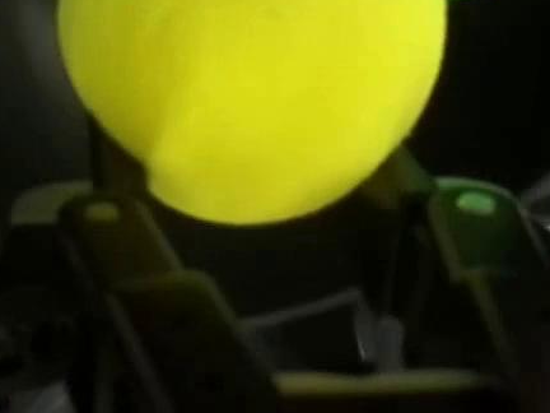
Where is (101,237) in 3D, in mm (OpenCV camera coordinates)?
(-22, 4, 116)

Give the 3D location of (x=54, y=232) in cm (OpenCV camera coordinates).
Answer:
(-2.9, 0.4, 12.2)

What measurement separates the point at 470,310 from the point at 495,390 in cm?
1.1

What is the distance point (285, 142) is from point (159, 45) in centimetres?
2.3

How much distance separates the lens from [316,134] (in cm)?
13.5

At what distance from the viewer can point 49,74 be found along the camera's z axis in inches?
8.67

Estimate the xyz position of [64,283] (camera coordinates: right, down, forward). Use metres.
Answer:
(-0.027, 0.010, 0.118)

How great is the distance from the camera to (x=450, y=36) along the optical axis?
231mm

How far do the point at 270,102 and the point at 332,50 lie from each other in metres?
0.01

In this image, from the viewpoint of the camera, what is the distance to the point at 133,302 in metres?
0.10

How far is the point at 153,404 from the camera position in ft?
0.28

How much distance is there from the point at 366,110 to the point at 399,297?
28mm

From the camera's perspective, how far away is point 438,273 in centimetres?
12.2

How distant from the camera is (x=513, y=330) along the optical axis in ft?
0.33

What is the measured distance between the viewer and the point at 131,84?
133 millimetres

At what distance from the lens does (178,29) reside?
0.13m
